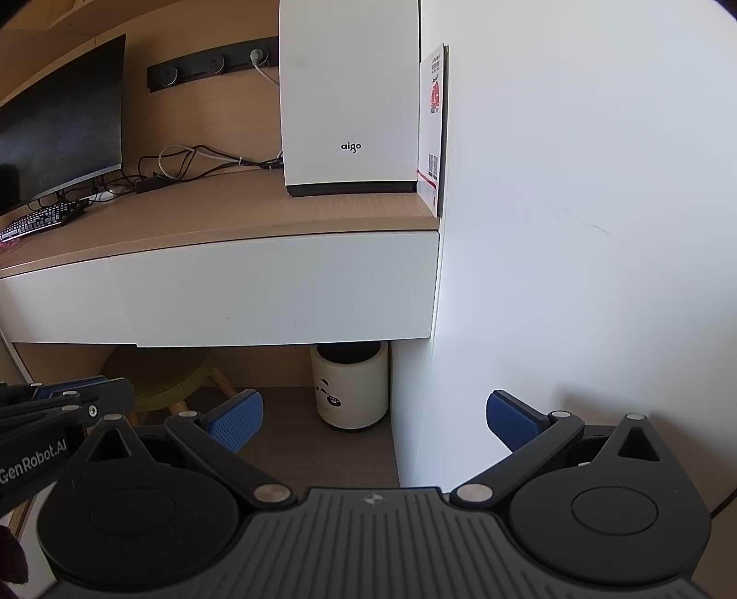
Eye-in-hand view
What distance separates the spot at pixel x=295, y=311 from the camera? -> 0.48 metres.
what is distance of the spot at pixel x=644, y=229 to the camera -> 0.11 metres.
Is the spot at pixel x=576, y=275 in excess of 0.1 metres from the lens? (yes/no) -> Yes.
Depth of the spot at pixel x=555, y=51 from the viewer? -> 0.13 metres.
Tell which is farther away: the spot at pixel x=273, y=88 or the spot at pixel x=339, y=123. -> The spot at pixel x=273, y=88.
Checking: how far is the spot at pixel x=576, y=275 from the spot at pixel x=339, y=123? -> 0.49 metres.
